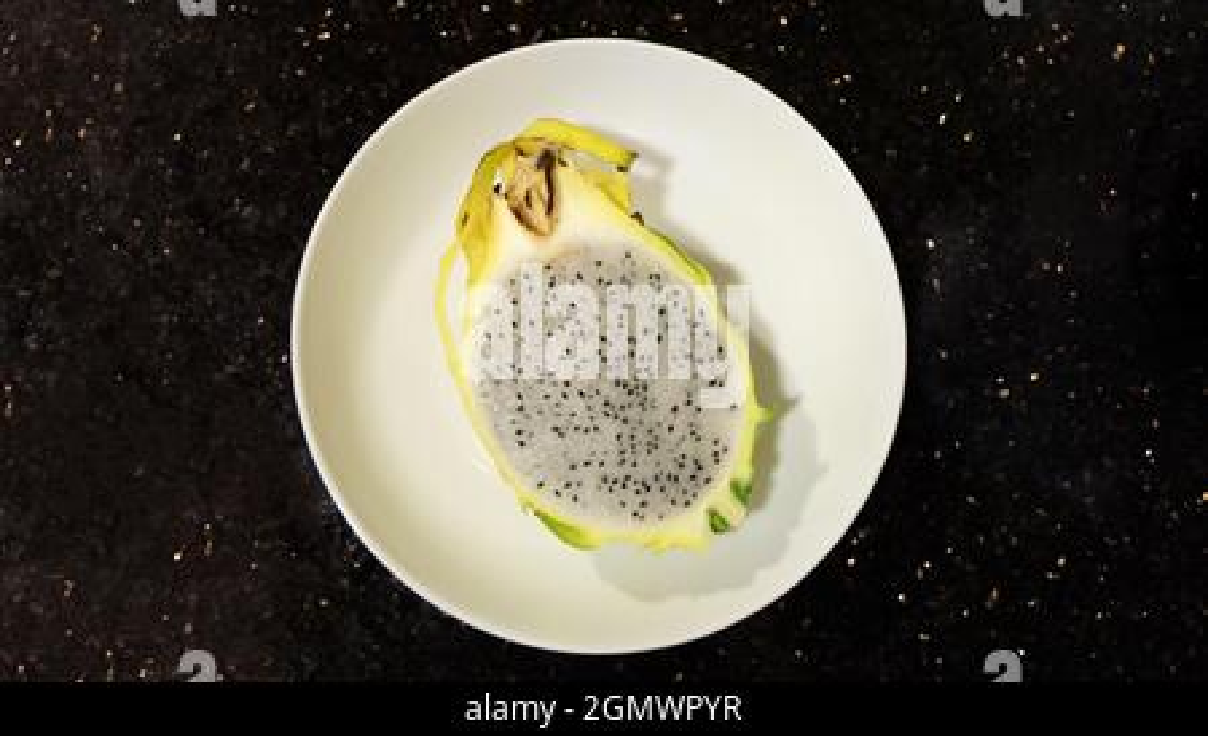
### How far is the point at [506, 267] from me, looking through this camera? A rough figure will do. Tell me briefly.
0.58 m, roughly.

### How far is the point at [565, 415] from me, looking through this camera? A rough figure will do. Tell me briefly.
0.58 m, roughly.

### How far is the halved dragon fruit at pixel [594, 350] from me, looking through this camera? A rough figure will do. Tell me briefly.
0.58 m, roughly.

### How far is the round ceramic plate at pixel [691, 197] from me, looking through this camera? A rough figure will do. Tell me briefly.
0.61 m, roughly.

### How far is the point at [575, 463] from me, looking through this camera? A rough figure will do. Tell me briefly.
0.58 m, roughly.

